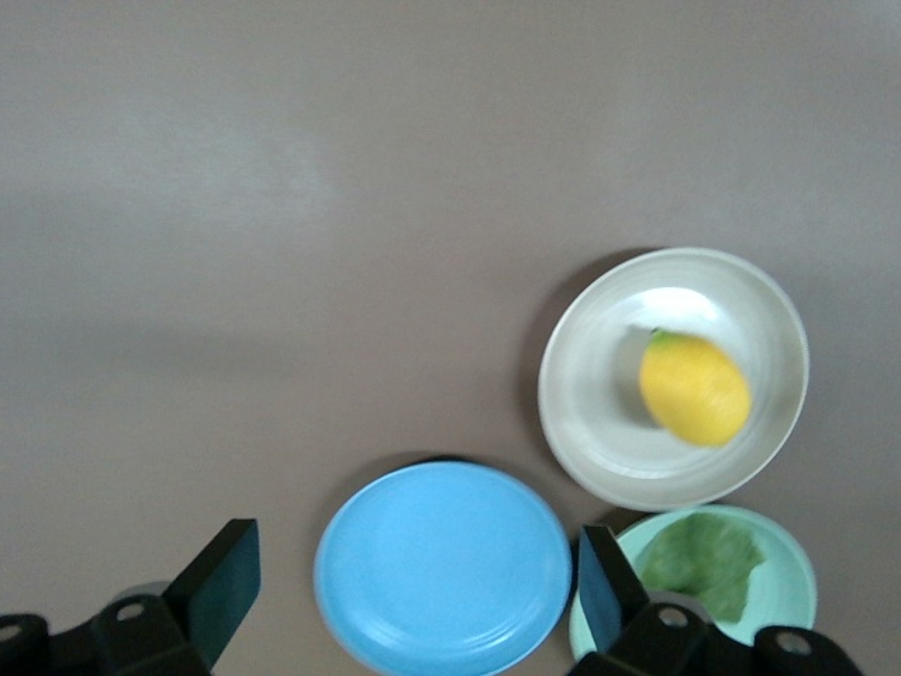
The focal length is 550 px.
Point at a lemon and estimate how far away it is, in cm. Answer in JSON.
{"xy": [696, 393], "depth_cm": 35.9}
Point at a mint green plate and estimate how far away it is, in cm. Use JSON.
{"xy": [783, 580], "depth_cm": 44.4}
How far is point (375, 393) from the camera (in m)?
0.418
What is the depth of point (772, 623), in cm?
47.1
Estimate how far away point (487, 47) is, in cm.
36.8
